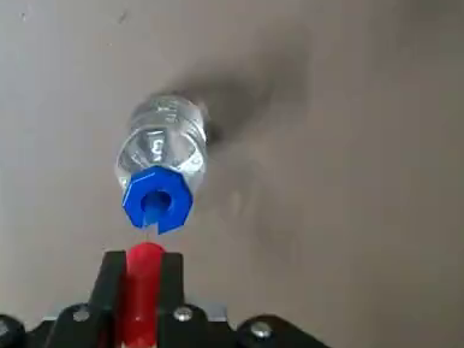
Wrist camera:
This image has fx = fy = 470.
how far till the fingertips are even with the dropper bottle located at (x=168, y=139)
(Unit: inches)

Approximately 4.8 inches

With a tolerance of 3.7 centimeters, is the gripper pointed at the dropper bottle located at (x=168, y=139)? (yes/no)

Yes

